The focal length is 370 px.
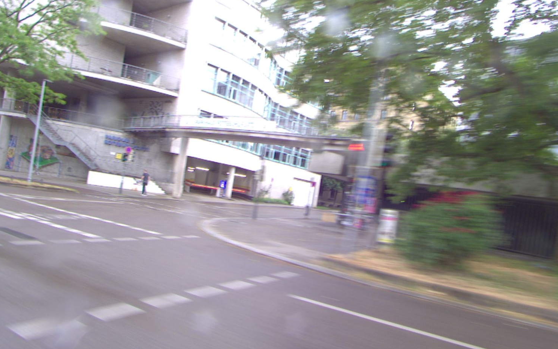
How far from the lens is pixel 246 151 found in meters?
39.6

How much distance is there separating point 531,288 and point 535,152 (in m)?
9.01

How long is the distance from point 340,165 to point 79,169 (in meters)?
22.8

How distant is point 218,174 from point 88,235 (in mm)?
41689

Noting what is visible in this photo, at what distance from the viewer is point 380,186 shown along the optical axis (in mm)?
21683

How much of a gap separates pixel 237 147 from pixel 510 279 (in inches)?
1262

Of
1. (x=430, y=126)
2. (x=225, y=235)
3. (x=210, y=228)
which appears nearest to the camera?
(x=225, y=235)

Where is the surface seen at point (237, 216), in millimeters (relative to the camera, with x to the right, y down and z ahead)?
(-2457, 2368, 21735)

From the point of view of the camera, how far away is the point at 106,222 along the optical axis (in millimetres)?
11332

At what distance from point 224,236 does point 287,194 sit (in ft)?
122

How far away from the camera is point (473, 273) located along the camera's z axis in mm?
8572

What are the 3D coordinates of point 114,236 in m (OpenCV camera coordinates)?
(-3.97, 1.45, 8.93)

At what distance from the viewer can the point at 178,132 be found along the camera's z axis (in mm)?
28913

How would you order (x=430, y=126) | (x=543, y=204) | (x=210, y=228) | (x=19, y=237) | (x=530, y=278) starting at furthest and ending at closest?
(x=543, y=204) > (x=430, y=126) > (x=210, y=228) > (x=530, y=278) > (x=19, y=237)

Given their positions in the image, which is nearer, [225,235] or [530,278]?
[530,278]

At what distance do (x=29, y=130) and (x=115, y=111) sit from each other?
341 inches

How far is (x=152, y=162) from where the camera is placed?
33881mm

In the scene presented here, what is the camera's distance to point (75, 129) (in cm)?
3234

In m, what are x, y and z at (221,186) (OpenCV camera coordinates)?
(-7.06, 1.44, 45.40)

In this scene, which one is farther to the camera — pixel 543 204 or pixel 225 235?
pixel 543 204

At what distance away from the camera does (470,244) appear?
762 cm

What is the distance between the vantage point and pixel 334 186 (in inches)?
2235

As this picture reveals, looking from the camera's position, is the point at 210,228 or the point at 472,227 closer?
the point at 472,227
